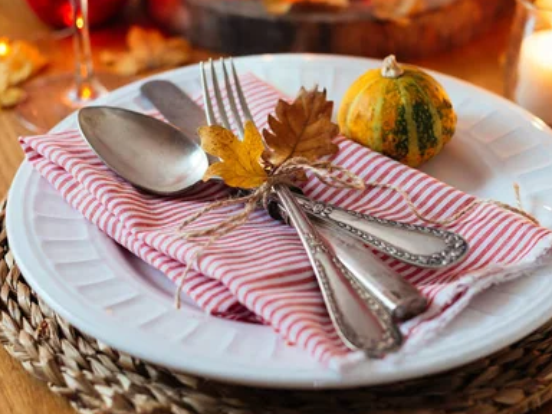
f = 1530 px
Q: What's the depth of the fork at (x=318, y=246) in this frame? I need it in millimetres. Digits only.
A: 675
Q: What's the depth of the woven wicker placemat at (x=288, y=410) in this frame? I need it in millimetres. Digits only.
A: 642
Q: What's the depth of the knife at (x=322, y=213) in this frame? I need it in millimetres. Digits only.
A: 705
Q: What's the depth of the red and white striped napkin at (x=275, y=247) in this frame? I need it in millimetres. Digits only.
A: 686
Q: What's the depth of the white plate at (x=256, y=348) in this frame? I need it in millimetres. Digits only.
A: 642
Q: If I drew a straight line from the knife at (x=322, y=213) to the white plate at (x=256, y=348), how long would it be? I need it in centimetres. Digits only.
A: 8.8
